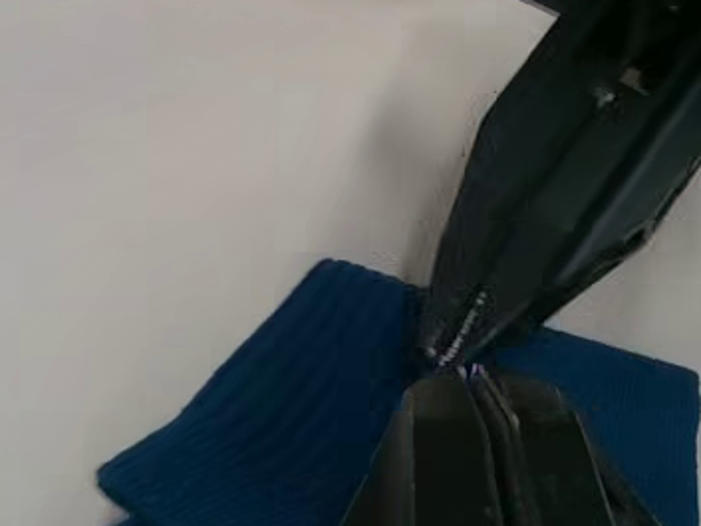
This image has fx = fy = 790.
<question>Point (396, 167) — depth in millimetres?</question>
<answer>199</answer>
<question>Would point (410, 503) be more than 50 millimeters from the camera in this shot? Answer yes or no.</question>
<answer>Yes</answer>
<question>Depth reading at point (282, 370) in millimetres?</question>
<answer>135</answer>
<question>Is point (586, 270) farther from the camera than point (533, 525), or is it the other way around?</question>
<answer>point (586, 270)</answer>
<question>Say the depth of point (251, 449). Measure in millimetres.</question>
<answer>123</answer>
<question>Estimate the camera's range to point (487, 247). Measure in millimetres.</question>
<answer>117</answer>
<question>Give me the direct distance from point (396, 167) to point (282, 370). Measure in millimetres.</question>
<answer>80</answer>
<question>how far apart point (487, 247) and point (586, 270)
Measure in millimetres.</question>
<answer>15</answer>
